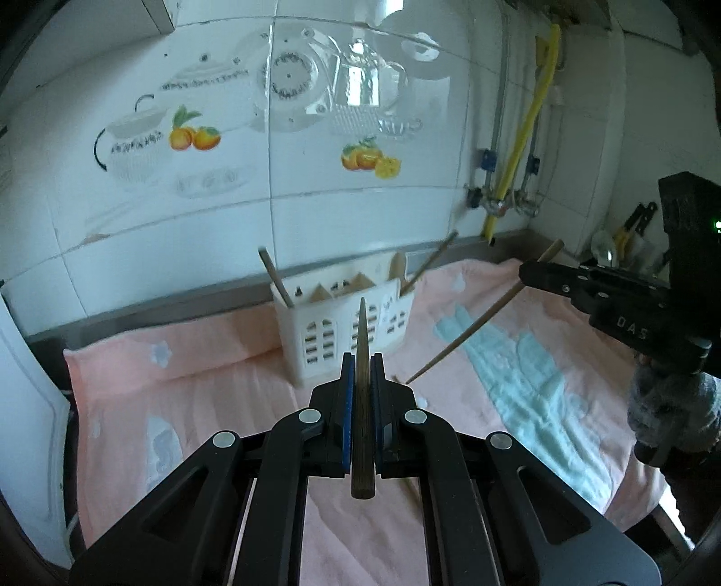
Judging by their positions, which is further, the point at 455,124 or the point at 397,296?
the point at 455,124

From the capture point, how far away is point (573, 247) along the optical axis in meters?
0.556

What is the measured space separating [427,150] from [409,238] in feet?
0.526

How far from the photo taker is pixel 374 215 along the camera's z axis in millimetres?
431

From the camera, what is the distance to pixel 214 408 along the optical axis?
31.5 centimetres

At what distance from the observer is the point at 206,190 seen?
290 millimetres

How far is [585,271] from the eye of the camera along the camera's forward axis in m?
0.152

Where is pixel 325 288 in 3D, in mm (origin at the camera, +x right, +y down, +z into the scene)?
(-48, -4, 351)

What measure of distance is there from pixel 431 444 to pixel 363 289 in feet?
1.075

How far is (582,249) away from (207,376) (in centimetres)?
85.7

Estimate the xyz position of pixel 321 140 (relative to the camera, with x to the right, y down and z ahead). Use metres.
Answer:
(-0.056, -0.200, 0.327)

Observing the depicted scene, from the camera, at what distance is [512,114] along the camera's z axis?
0.435 m

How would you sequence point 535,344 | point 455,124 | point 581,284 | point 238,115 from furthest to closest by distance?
point 535,344, point 455,124, point 238,115, point 581,284

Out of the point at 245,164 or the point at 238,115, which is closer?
the point at 238,115

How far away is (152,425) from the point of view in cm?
26.7

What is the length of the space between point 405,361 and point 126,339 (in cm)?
42.7

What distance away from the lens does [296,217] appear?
37.3 cm
